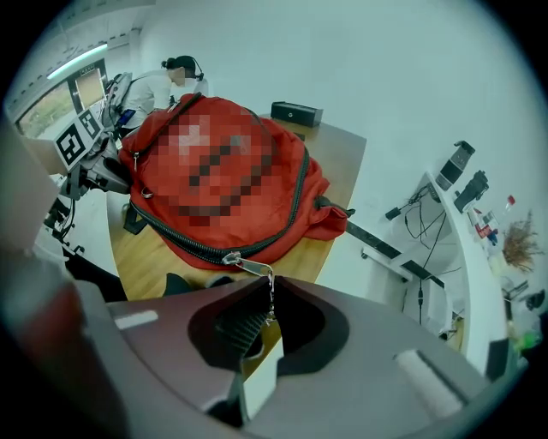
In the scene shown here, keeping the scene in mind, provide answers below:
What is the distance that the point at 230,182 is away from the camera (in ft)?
0.64

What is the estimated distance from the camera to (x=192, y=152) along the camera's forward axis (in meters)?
0.18

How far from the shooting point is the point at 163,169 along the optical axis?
16.3cm

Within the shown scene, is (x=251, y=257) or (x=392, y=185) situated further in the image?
(x=392, y=185)

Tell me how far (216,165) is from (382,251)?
1.24 metres

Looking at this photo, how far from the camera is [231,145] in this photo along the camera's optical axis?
198mm

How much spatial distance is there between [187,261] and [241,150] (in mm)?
190

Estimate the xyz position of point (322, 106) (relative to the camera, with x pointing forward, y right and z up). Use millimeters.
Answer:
(569, 265, 613)

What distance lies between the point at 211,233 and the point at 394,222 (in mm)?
1091

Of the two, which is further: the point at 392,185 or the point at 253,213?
the point at 392,185

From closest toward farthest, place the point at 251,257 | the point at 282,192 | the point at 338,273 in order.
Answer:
the point at 251,257, the point at 282,192, the point at 338,273

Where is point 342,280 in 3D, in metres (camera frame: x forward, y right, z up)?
(0.784, 0.466, -0.443)

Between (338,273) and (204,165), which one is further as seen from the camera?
(338,273)

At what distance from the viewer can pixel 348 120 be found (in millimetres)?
544

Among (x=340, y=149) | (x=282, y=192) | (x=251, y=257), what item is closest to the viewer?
(x=251, y=257)

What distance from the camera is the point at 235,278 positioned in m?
0.14

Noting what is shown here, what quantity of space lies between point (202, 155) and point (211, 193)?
0.07m

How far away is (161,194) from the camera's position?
0.537 ft

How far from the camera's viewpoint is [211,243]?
14.3cm

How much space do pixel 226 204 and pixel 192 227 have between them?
0.06 metres

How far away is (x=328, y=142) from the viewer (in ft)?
1.39

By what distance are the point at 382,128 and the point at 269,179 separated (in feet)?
2.39

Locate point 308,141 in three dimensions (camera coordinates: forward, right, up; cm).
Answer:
(40.7, 11.8, 26.1)
